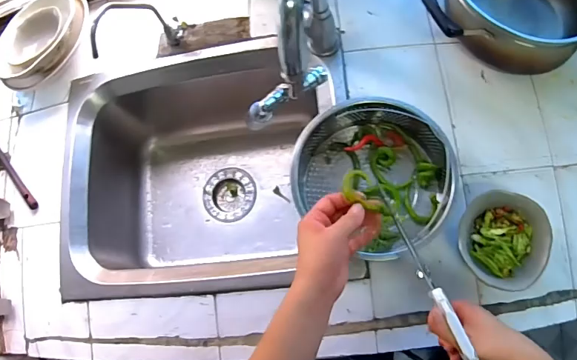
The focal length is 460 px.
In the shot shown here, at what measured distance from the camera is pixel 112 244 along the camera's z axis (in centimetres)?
78.4

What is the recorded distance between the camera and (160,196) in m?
0.945

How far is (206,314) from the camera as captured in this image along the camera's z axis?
646mm

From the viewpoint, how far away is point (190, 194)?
931 mm

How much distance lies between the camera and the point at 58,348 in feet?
2.170

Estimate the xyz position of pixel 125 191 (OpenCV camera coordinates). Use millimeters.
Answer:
(-326, 19, 874)

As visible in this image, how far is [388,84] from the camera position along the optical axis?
68.8 centimetres

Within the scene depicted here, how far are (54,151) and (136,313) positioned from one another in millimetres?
337

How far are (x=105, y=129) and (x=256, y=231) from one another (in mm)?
354

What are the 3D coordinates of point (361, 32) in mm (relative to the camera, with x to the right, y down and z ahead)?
(117, -247, 727)

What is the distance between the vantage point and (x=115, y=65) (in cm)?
78.8

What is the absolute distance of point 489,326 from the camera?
41.8 cm

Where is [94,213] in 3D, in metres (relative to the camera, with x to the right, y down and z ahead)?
(-0.342, 0.053, 0.750)

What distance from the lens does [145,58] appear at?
78.1cm

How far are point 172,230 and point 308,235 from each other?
522 mm
